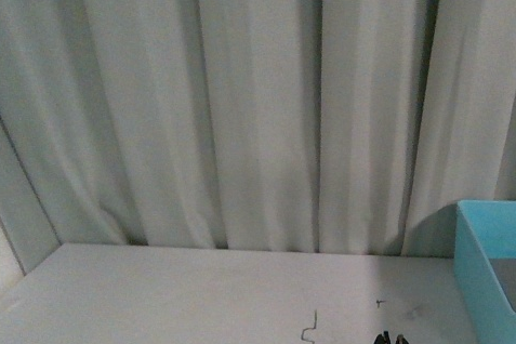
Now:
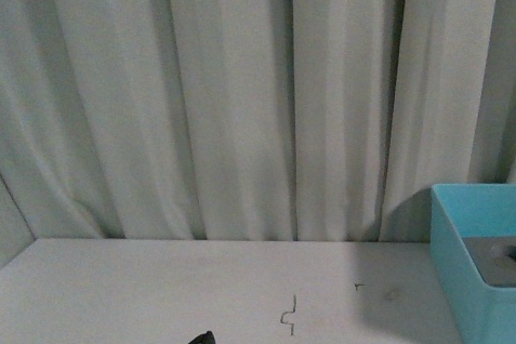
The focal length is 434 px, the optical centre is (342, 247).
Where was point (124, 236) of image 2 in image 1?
[147, 243]
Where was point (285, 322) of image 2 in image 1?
[305, 339]
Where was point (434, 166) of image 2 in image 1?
[461, 180]
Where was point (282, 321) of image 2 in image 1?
[303, 338]
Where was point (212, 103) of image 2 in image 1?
[237, 114]
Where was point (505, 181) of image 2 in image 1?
out of view
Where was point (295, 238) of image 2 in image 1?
[317, 250]
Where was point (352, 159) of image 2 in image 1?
[376, 172]
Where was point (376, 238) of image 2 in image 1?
[399, 252]
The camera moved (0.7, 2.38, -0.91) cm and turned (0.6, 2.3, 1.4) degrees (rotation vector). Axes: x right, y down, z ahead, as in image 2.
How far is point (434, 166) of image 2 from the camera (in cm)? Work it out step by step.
Same point in image 1: (461, 180)
Lens distortion: small
Without the rotation = (461, 180) rotated by (-0.6, -2.3, -1.4) degrees = (441, 183)
Shift in y = 183 - 166 = 17 px
Pixels from centre = 183 - 247 = -64 px
Depth = (focal length · move down - pixels from centre · move ahead) / shift = (434 · 2.38 - (-64) · (-0.91)) / 17 = (1032.92 - 58.24) / 17 = 974.68 / 17 = 57.3 cm
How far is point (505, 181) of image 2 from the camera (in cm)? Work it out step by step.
Same point in image 1: out of view, so can't triangulate
Depth by eye ≈ 60.2 cm
